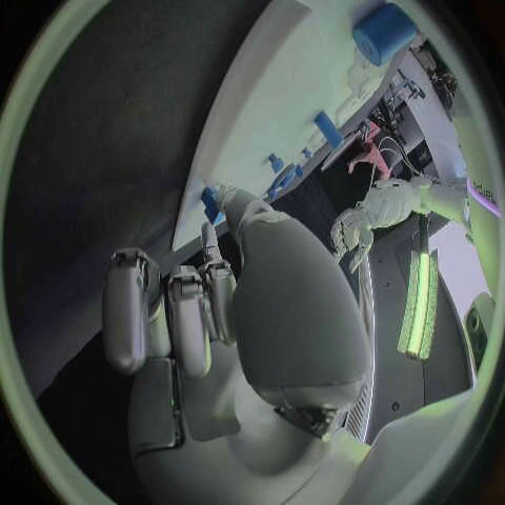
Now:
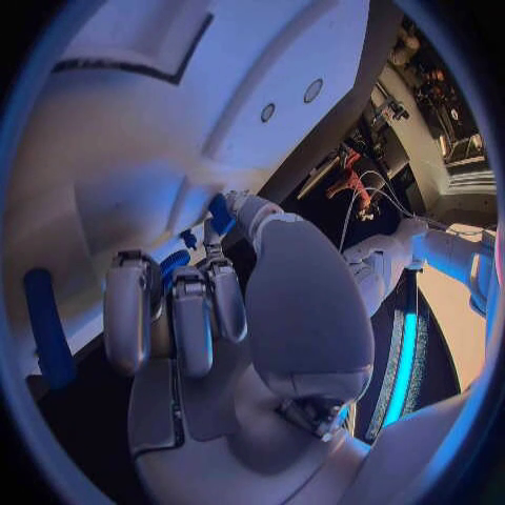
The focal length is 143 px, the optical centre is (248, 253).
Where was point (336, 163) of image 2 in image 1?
[357, 137]
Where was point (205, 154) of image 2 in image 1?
[337, 112]
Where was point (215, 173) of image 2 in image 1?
[333, 121]
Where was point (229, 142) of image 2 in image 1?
[343, 111]
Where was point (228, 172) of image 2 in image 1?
[334, 122]
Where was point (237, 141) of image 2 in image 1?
[344, 111]
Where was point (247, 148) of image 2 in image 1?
[343, 115]
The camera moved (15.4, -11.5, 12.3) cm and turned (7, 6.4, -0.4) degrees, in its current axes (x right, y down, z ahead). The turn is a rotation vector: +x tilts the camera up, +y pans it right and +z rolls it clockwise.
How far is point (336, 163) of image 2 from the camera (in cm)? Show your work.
Match in image 1: (357, 137)
Lens distortion: too large to triangulate
Estimated depth ≈ 111.1 cm
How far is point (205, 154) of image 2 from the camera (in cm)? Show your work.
Match in image 1: (337, 112)
Lens distortion: too large to triangulate
Estimated depth ≈ 7.7 cm
